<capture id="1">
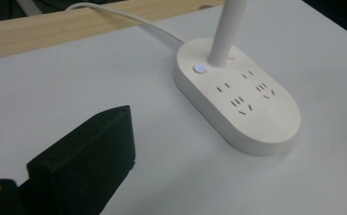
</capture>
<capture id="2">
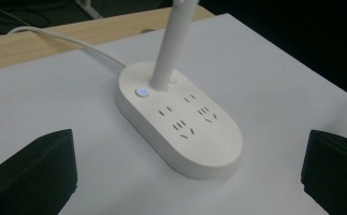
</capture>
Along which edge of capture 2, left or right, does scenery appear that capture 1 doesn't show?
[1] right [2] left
[1] right
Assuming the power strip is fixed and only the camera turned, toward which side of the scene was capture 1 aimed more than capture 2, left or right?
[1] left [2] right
[1] left
